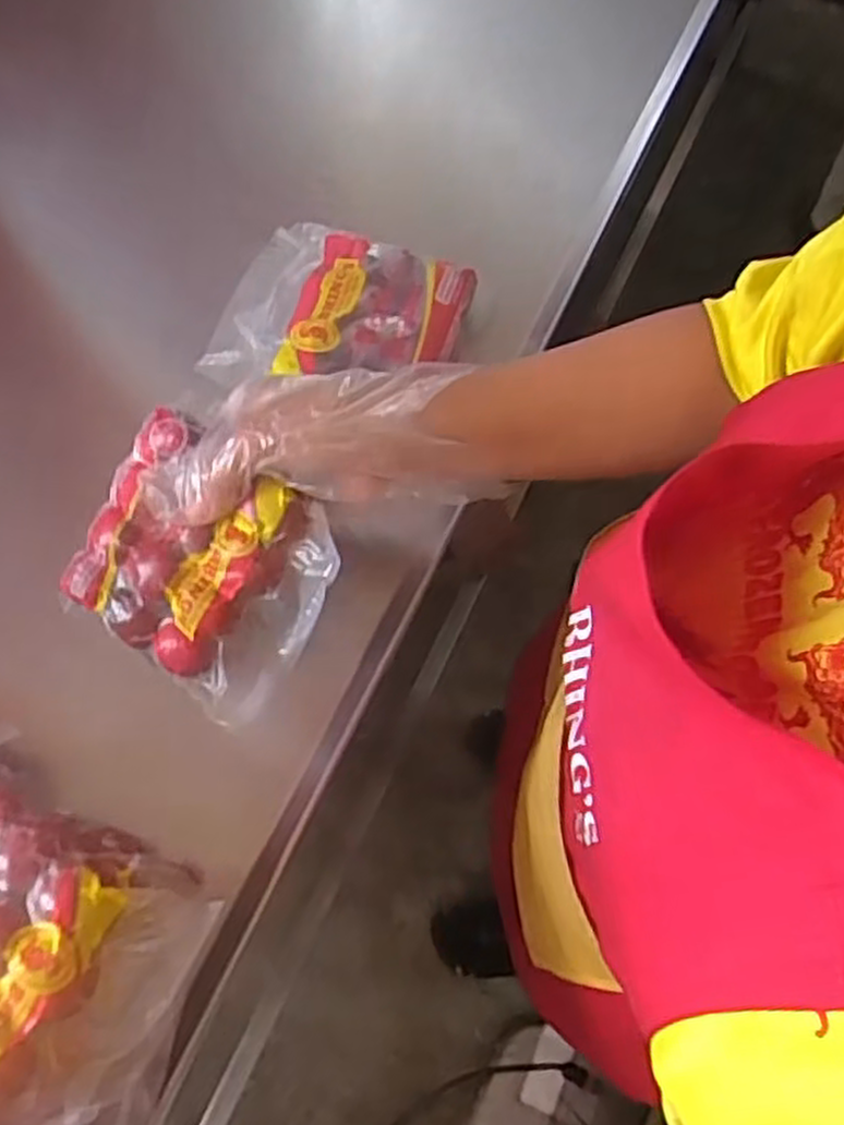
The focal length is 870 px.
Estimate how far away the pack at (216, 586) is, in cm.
45.0
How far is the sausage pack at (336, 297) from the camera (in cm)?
55.6
